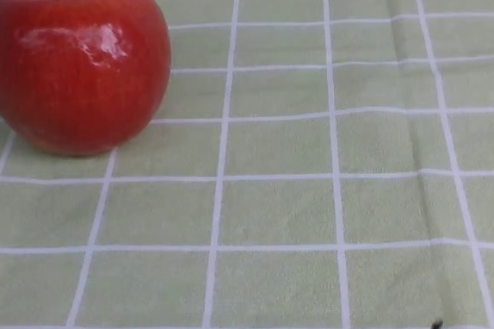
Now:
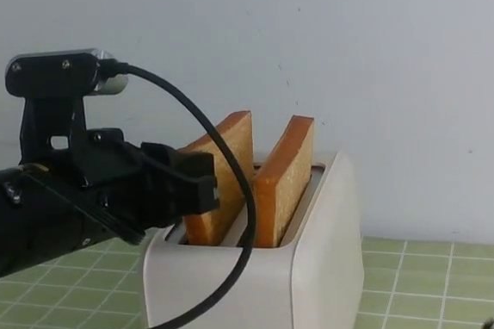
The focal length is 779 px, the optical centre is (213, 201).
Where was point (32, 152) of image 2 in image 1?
moved
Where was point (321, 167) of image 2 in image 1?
out of view
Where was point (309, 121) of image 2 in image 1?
out of view
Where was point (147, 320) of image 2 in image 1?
out of view
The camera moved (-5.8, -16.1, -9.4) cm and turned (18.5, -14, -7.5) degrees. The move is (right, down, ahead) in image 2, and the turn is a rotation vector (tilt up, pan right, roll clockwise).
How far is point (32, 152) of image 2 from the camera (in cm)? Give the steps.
Match in image 1: it moved, so can't triangulate
Estimated depth ≈ 47.9 cm
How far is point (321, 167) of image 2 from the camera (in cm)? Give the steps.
Match in image 1: out of view, so can't triangulate
Estimated depth ≈ 64.1 cm
